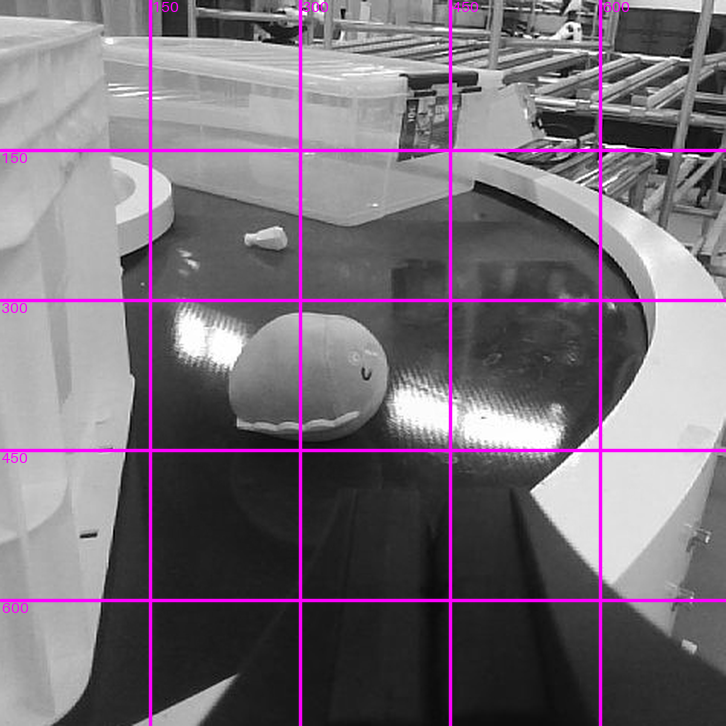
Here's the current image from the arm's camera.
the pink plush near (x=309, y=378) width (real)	8.9 cm
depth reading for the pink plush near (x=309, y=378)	42.4 cm
